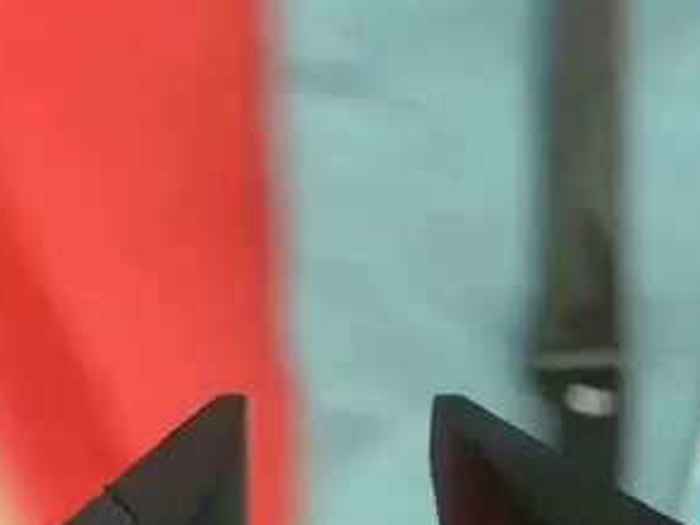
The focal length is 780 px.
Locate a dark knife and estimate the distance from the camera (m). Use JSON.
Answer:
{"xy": [586, 130], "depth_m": 0.169}

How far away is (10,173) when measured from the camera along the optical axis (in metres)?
0.17

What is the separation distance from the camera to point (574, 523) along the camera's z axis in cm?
7.0

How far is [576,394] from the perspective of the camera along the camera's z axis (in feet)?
0.61

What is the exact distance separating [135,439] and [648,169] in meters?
0.13

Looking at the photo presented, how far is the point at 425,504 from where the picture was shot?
0.19 meters

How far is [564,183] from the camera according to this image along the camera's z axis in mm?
172

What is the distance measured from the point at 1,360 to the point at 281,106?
92 millimetres

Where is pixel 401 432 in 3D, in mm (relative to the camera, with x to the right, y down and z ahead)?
(12, 41, 188)

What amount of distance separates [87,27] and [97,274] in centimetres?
5.5

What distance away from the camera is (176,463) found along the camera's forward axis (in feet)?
0.26

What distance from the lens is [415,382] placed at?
0.604ft

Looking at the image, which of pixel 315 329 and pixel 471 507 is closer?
pixel 471 507

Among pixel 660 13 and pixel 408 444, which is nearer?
pixel 660 13

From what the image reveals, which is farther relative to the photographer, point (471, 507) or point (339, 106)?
point (339, 106)

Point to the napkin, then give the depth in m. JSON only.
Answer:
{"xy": [406, 152], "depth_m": 0.171}

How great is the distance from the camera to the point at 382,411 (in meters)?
0.19

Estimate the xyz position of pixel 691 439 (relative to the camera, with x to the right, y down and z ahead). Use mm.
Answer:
(79, 42, 187)

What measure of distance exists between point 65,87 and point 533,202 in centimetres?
10.6
